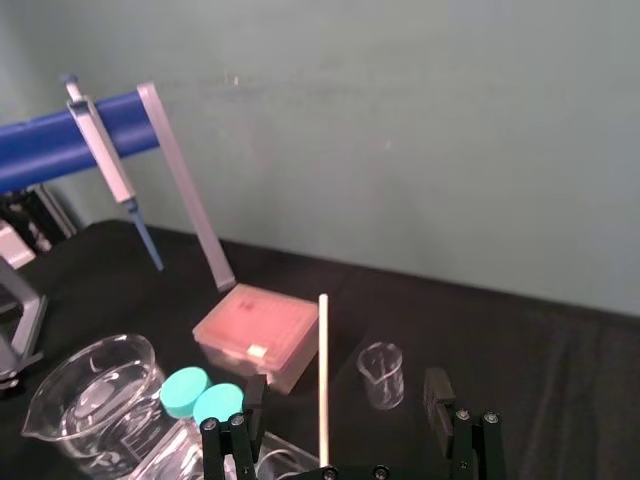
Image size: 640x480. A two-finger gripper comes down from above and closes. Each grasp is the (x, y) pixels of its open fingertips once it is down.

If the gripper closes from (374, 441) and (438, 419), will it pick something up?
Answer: No

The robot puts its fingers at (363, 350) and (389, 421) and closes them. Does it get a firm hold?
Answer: Yes

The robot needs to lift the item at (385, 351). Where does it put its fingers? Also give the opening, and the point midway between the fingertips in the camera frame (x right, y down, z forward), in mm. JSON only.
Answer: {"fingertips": [[351, 384], [414, 376]], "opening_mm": 60, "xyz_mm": [56, 127, 372]}

